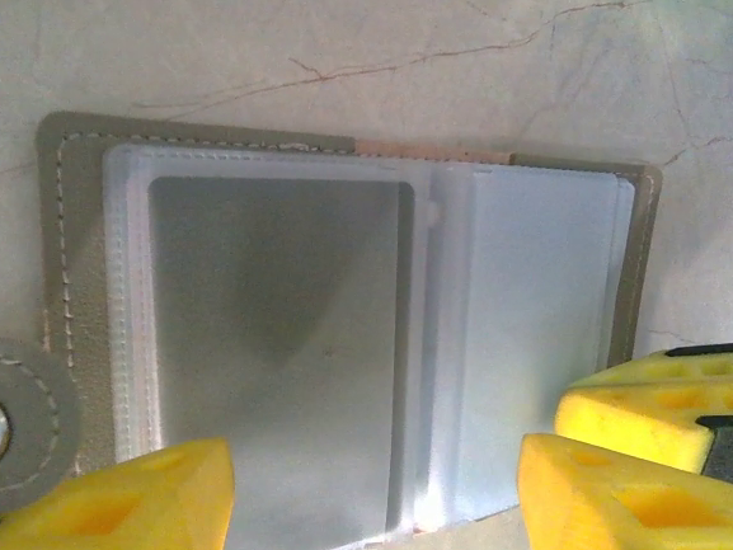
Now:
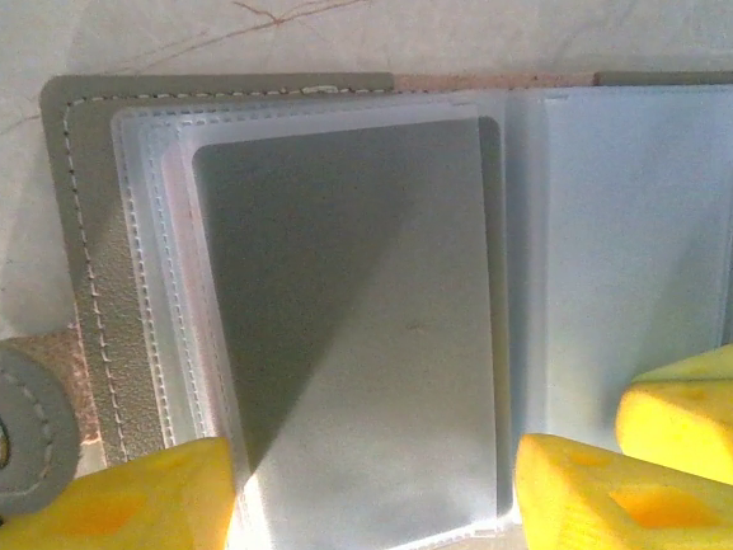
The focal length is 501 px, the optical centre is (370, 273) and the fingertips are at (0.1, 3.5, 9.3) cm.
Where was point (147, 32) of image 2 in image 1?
[219, 75]
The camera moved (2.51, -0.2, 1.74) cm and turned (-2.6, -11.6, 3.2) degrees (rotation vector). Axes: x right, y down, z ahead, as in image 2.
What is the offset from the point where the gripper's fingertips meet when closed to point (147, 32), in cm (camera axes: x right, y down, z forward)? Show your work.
Same point in image 1: (219, 75)
Lens distortion: small
Without the rotation = (219, 75) rotated by (2.6, 11.6, -3.2) degrees = (312, 63)
Parallax in x = 312 - 147 = 165 px
Pixels from centre = 312 - 370 = -58 px
Depth = (focal length · move right - pixels from centre · move ahead) / parallax = (501 · 2.51 - (-58) · 1.74) / 165 = (1257.51 - (-100.92)) / 165 = 1358.43 / 165 = 8.2 cm
Right of the camera = (x - centre x) · depth / focal length = (147 - 370) · 8.2 / 501 = -3.6 cm
Down from the camera = (y - centre y) · depth / focal length = (32 - 273) · 8.2 / 501 = -3.9 cm
Offset = (right, down, depth) - fingertips = (-3.6, -3.9, 8.2) - (0.1, 3.5, 9.3) = (-3.7, -7.4, -1.1) cm
Between the fingers? no
